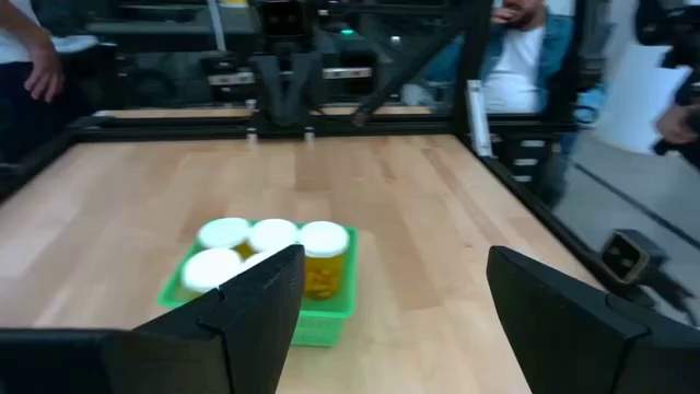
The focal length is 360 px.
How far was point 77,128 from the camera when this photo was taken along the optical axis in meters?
0.632

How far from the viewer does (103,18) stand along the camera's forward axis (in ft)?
2.986

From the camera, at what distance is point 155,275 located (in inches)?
14.46

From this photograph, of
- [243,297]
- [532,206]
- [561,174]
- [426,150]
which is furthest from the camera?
[561,174]

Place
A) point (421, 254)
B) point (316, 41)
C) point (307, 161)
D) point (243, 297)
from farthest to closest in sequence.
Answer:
point (307, 161), point (421, 254), point (316, 41), point (243, 297)

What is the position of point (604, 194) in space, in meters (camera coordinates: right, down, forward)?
(1.637, -0.042, 2.289)

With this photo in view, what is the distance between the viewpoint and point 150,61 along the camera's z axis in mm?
942

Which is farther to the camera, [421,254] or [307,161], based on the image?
[307,161]

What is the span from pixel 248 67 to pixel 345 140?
337 millimetres

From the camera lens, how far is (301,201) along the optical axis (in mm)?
501

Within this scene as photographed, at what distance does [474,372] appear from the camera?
0.293 m

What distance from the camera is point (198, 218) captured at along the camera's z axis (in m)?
0.456

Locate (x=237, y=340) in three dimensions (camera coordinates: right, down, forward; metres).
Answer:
(-0.021, 0.026, 0.064)

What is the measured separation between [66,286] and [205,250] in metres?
0.159

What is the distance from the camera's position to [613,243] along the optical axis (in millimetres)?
386

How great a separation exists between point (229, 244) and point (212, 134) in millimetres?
414

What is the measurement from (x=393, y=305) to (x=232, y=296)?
0.298 meters

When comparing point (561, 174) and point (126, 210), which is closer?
point (126, 210)

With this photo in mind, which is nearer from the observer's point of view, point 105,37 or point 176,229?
point 176,229

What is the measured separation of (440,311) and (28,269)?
0.425 metres

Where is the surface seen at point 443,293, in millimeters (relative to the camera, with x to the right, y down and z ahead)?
(94, 97, 367)

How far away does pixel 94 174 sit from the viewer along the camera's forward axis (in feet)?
1.752

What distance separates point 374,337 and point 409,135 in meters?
0.498
